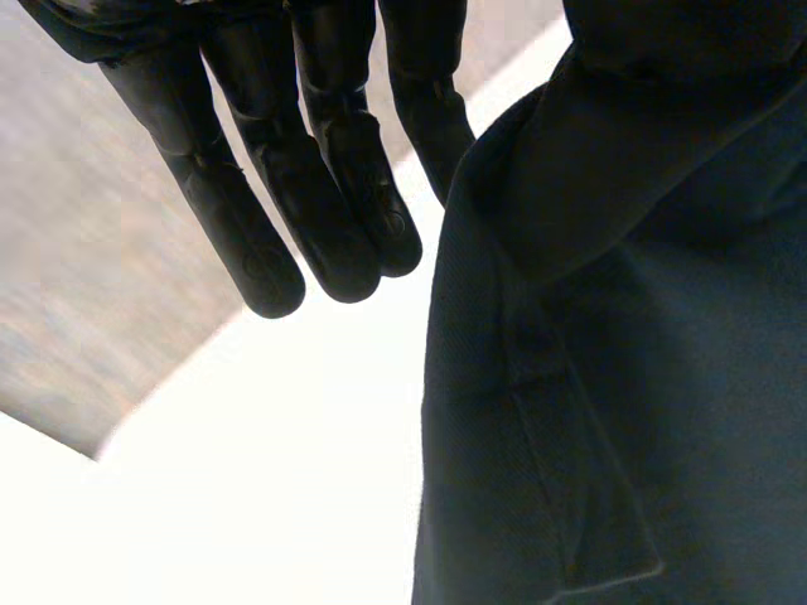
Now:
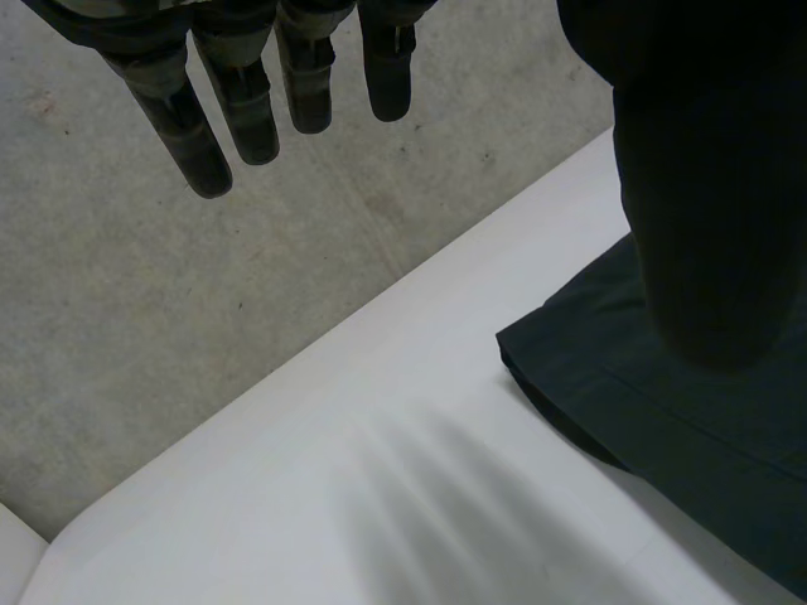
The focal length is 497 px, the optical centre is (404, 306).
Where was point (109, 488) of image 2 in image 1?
[133, 409]
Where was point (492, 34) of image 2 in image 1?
out of view
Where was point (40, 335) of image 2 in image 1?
[40, 288]
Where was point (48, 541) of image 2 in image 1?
[91, 457]
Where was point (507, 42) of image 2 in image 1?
out of view
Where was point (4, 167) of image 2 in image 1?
out of view
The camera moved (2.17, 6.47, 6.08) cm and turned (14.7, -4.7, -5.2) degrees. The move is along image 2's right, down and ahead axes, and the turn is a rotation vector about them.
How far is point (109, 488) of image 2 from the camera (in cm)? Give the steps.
Same point in image 1: (133, 409)
Lens distortion: small
With the camera's turn undone = (133, 409) rotated by (-14.7, 4.7, 5.2) degrees = (150, 519)
Shift in x = 150 − 109 = 41 px
Pixels from centre = 150 − 404 = -254 px
Depth = (focal length × move right − pixels from centre × move ahead) ÷ shift = (497 × 2.17 − (-254) × 6.08) ÷ 41 = (1078.49 − (-1544.32)) ÷ 41 = 2622.81 ÷ 41 = 64.0 cm
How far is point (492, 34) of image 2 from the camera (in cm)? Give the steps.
Same point in image 1: out of view, so can't triangulate
Estimated depth ≈ 72.3 cm
